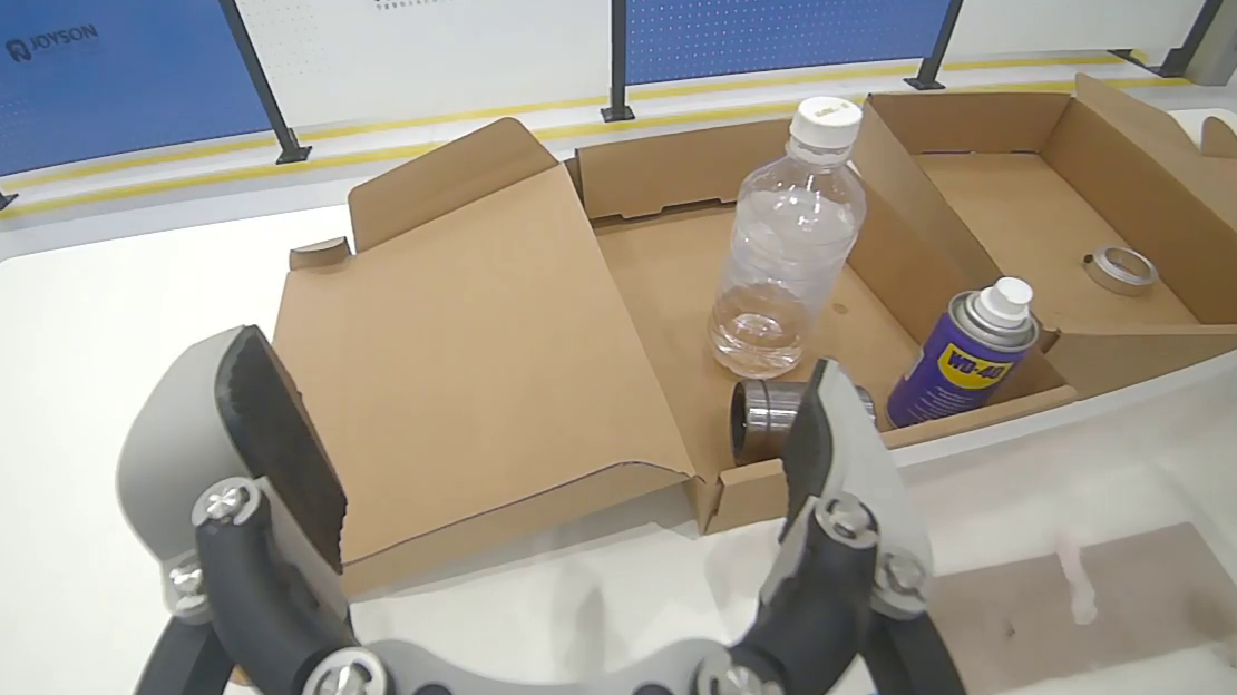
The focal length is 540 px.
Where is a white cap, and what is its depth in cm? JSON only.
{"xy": [827, 125], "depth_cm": 24.4}
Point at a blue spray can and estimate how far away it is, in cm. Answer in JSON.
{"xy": [985, 329], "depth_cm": 26.4}
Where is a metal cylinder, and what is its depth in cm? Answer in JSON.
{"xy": [762, 407], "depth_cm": 29.8}
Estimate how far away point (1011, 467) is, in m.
0.311
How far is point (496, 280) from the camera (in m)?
0.391
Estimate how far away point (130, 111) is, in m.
2.142
